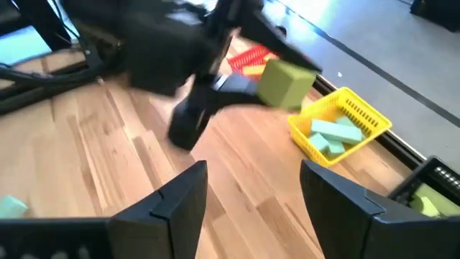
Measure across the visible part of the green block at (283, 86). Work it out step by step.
Physical size ≈ 4.2 cm
Edges: (277, 106), (292, 64)
Apparent size = √((292 - 277)² + (106 - 64)²) = 45 px
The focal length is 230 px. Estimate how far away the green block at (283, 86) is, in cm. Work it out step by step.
Depth = focal length · physical size / apparent size = 230 · 4.2 / 45 = 21.5 cm
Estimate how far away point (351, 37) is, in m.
2.13
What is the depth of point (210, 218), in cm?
38.1
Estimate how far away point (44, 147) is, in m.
0.47
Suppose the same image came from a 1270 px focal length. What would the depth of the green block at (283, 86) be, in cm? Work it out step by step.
Depth = focal length · physical size / apparent size = 1270 · 4.2 / 45 = 118.5 cm
